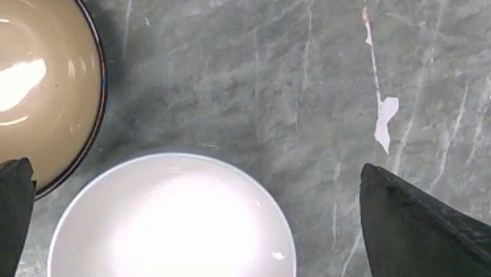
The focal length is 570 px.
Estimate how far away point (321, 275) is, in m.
0.347
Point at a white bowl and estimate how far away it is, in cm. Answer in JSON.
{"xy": [171, 267], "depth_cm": 31.8}
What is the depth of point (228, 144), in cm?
33.1
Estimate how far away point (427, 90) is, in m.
0.339
